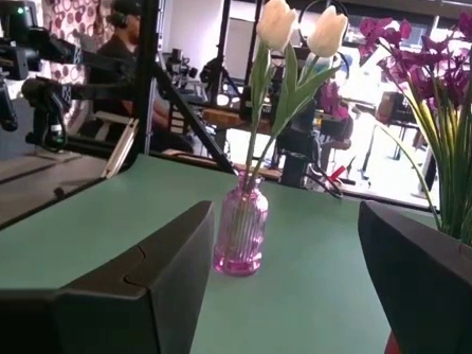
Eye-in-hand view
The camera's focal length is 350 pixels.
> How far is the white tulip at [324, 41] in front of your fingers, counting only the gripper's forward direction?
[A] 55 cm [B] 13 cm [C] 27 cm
C
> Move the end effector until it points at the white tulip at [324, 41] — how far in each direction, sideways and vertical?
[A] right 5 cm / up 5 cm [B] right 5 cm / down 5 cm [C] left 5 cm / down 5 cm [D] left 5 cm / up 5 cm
A
